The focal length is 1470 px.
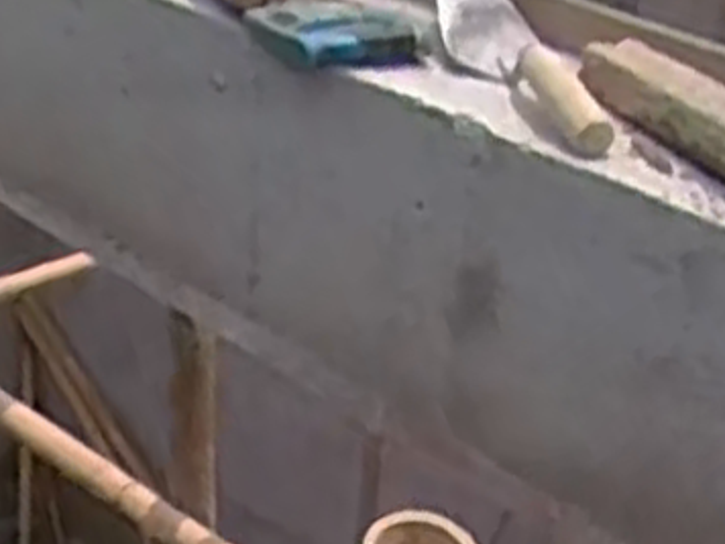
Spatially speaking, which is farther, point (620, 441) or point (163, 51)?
point (163, 51)

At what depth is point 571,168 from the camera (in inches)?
43.30

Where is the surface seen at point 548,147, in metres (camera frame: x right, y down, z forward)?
(0.143, -0.095, 1.120)

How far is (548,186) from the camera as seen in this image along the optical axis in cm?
111.1

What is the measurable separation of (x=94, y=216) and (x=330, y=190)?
14.03 inches

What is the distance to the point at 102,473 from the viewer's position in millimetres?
2571

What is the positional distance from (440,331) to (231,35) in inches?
12.92

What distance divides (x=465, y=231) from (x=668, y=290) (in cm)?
19.8

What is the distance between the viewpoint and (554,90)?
3.786 ft

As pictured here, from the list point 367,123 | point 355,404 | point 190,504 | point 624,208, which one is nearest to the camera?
point 624,208

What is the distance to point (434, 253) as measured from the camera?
124.0cm

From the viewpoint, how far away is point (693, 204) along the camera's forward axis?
1.049 meters

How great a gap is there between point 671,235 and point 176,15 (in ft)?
1.787

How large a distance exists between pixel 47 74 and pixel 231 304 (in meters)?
0.311

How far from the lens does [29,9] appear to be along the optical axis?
4.905ft

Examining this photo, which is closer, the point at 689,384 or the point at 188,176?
the point at 689,384

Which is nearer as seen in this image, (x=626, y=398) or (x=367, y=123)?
(x=626, y=398)

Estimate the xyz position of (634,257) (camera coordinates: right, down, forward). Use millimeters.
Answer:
(203, -11, 1085)

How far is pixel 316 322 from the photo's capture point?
1.375m

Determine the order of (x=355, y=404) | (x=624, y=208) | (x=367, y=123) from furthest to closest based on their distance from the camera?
(x=355, y=404), (x=367, y=123), (x=624, y=208)

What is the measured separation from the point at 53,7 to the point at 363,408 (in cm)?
50.6

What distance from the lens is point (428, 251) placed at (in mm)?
1245

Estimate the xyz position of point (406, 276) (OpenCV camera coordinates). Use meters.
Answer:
(0.038, 0.004, 1.273)
